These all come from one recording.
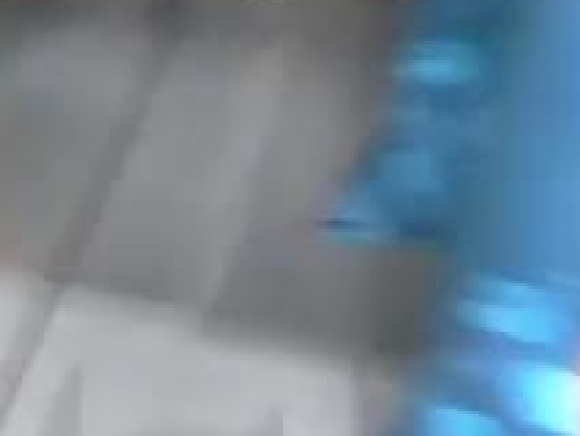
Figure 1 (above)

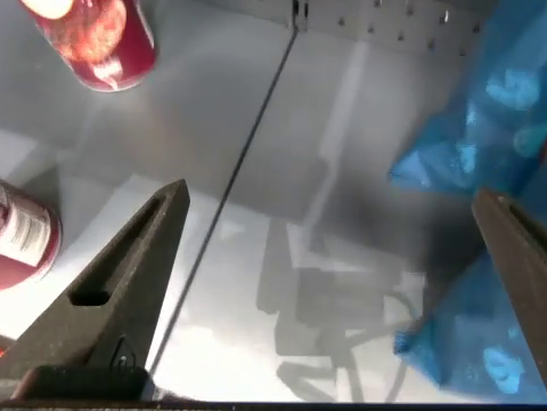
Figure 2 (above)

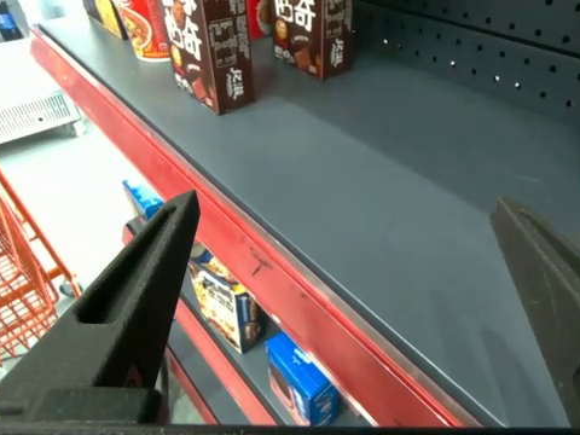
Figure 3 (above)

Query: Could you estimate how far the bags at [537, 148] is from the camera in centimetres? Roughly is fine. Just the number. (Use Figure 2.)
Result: 17
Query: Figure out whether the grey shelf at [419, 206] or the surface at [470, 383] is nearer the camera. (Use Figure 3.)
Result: surface at [470, 383]
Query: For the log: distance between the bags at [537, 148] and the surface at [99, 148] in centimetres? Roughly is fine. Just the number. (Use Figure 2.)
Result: 28
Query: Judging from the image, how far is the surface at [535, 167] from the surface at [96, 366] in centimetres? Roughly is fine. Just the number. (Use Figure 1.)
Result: 21
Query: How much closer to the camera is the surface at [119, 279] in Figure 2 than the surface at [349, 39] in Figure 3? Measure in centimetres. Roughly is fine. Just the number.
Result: 34
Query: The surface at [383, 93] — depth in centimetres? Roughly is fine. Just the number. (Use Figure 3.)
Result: 41
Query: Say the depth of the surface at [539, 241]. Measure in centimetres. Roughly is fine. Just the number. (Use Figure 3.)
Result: 10
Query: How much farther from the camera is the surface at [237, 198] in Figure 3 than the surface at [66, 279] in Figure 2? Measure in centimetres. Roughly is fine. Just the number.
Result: 5
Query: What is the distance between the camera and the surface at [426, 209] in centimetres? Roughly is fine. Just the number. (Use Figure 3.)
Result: 28
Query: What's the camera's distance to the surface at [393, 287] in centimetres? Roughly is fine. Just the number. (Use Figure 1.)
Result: 39
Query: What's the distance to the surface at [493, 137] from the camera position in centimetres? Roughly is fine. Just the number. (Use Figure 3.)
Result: 34
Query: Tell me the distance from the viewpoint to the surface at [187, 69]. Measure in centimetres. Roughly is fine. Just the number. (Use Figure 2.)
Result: 31
